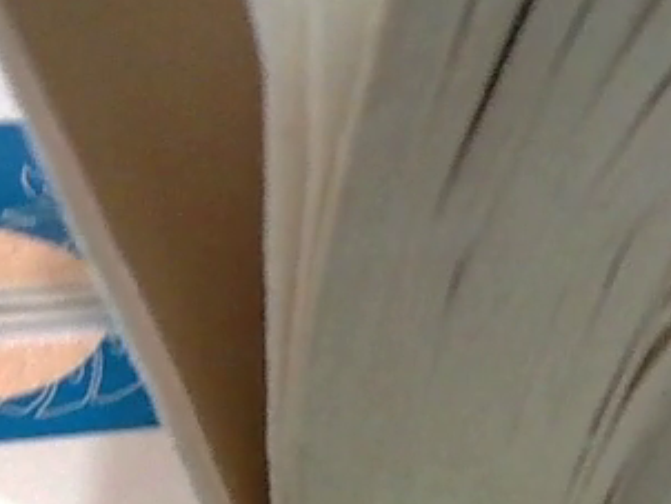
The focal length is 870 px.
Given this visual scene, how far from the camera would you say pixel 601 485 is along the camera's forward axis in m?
0.052

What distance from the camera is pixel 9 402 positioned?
84.5 cm

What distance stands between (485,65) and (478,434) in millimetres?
21

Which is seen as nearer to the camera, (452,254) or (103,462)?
(452,254)

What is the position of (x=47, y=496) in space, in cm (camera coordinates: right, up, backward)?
(-26.2, -22.5, -80.5)

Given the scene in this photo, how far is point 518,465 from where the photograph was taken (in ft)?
0.170

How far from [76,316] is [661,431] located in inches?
33.82

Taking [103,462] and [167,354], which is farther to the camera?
[103,462]

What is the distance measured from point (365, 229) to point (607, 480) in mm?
22

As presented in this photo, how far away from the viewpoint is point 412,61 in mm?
46

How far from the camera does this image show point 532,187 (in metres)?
0.048

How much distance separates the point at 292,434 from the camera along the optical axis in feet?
0.172

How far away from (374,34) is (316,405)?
2.1 centimetres

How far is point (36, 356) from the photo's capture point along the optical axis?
2.838 ft

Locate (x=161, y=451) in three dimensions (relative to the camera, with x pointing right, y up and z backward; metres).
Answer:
(-0.164, -0.190, -0.826)

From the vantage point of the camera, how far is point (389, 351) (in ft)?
0.166

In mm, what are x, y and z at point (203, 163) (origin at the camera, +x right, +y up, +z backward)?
(-8, 5, -56)

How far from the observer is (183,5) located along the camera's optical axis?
0.180ft
